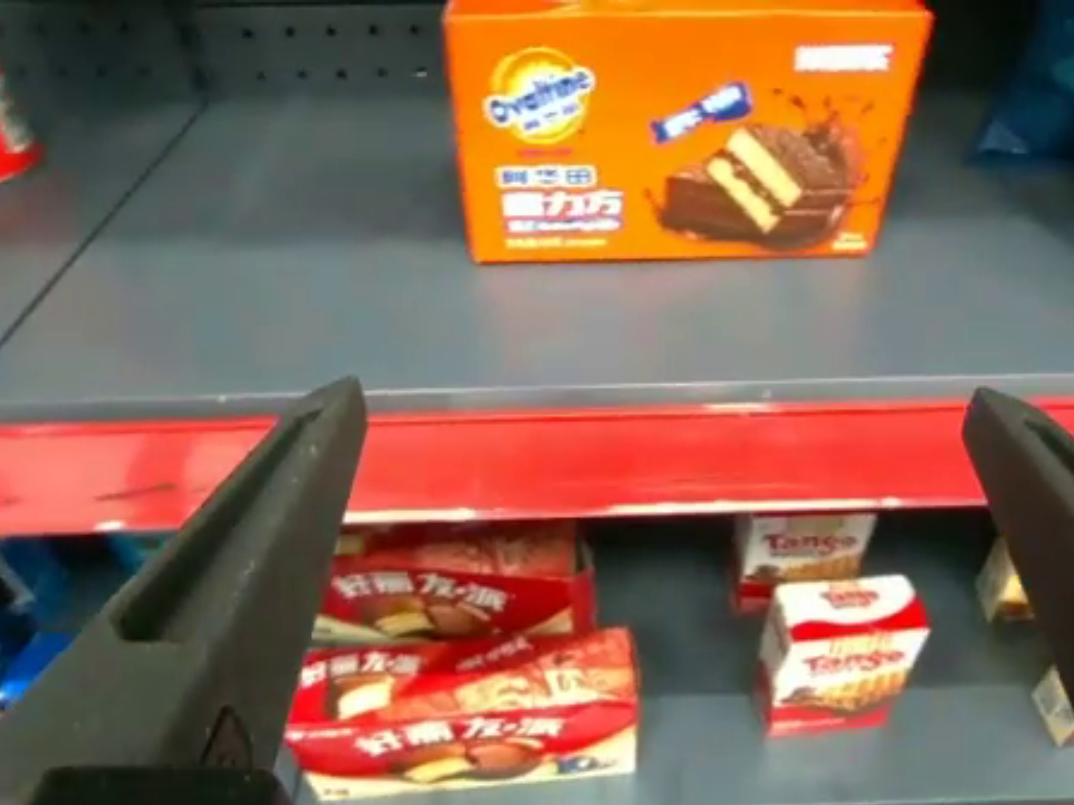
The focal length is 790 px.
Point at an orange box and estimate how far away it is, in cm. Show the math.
Position in the image: (684, 123)
Endpoints: (459, 130), (902, 130)
Span in the image = 902 - 459 = 443 px
Actual span ~ 17.5 cm
Distance = focal length * actual span / span in the image = 790 * 17.5 / 443 = 31.2 cm
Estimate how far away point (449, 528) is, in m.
0.614
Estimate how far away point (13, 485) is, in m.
0.288
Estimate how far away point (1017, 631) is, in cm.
67.7
